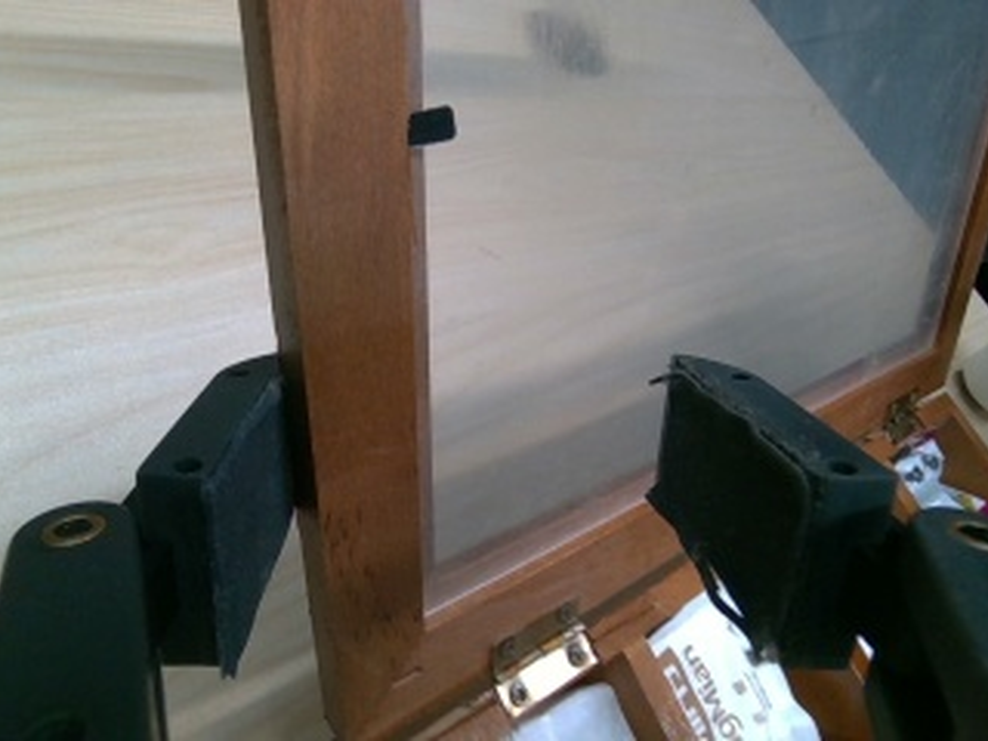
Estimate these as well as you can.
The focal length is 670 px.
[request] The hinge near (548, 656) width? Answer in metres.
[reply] 0.013 metres
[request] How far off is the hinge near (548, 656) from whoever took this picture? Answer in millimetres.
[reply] 135 millimetres
